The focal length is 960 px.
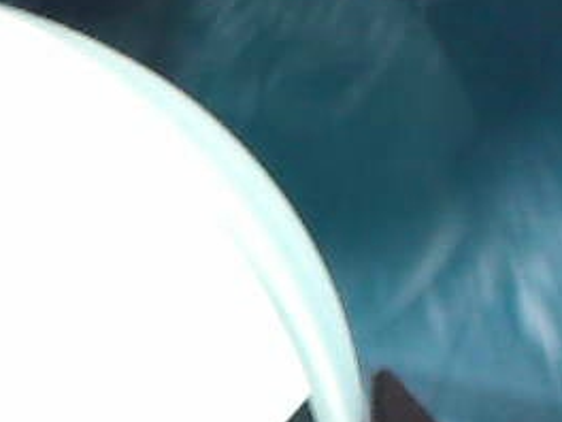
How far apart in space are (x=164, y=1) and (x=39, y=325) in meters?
0.09

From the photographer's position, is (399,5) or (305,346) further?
(399,5)

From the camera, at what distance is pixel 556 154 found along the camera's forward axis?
0.18 meters

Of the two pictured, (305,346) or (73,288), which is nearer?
(305,346)

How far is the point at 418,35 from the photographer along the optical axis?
0.18 m

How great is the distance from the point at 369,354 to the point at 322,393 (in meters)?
0.10

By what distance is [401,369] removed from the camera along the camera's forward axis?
7.93 inches

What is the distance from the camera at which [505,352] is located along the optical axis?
19.6 cm

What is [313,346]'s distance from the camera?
0.327ft

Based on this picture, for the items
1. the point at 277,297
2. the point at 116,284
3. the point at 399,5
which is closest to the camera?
the point at 277,297

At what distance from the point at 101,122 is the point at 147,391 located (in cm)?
3.6

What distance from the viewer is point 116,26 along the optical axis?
19.6 cm

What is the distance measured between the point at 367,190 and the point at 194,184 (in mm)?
100

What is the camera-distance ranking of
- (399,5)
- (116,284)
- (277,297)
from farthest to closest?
1. (399,5)
2. (116,284)
3. (277,297)

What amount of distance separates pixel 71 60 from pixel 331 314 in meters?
0.04

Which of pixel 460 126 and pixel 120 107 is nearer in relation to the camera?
pixel 120 107

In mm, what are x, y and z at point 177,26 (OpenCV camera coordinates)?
(-21, -37, 193)

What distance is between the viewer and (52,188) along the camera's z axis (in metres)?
0.11

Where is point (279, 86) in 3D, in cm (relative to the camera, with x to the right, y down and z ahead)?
(0.0, -2.5, 19.2)

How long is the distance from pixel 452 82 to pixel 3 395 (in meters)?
0.10

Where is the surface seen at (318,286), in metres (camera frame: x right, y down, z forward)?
(0.004, 0.008, 0.104)

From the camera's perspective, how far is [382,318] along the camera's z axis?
0.655ft

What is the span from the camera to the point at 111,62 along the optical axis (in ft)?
0.33
